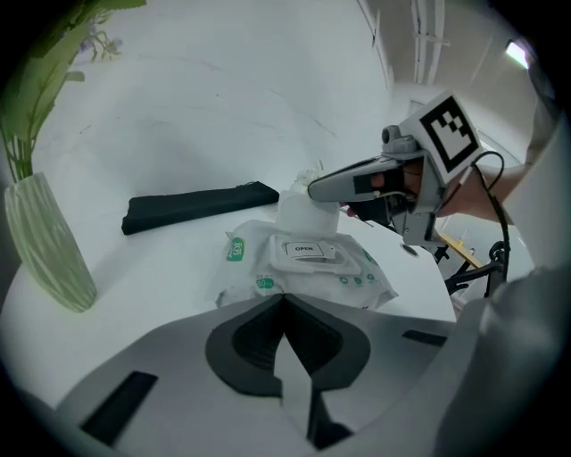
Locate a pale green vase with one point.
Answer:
(49, 241)

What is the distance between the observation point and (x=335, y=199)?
13.6cm

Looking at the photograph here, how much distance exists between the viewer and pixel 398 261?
0.249 meters

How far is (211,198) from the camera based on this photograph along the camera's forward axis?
0.899 feet

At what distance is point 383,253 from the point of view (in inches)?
10.51

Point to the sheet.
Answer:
(309,178)

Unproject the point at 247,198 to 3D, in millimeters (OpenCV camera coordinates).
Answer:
(-90, -72, 315)

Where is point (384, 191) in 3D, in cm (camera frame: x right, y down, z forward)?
(10.0, -3.7, 11.5)

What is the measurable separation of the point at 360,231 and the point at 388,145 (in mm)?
257

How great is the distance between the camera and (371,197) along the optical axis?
0.389ft

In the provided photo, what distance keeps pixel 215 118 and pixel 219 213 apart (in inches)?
8.78

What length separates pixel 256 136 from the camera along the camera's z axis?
13.21 inches

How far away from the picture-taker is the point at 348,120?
64.7cm

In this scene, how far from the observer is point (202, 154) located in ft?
0.850

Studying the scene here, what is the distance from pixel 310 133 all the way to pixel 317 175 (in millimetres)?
330

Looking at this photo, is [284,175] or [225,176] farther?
[284,175]

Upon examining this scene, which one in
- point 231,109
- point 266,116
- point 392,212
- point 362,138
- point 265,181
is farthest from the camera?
point 362,138

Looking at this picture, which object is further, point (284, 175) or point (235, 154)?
point (284, 175)

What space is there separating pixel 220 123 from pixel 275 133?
181 mm
